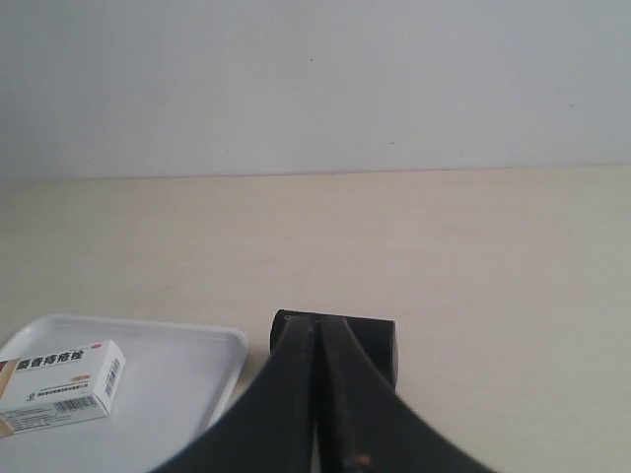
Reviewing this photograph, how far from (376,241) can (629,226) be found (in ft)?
0.852

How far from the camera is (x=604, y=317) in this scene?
1.357 ft

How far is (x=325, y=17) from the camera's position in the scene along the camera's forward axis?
57.5cm

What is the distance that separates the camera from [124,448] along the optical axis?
0.387 metres

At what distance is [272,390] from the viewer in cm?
8.2

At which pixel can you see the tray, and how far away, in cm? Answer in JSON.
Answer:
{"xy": [187, 371], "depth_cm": 44.4}

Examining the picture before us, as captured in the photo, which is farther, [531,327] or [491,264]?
[491,264]

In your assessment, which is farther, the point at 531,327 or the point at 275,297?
the point at 275,297

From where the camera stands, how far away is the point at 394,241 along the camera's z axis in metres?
0.550

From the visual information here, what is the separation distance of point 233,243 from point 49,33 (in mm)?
401

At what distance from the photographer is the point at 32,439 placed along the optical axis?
40.8cm

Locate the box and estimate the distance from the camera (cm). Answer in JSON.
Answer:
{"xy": [60, 386], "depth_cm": 40.7}

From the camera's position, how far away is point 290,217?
2.075 feet

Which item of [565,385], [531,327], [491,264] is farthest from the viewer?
[491,264]

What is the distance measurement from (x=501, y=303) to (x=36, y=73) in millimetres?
714

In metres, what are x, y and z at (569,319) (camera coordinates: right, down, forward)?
(0.218, 0.088, 0.419)

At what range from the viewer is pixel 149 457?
0.377 m

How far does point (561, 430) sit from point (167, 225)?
0.517m

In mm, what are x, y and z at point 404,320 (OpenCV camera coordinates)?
(84, 96, 449)
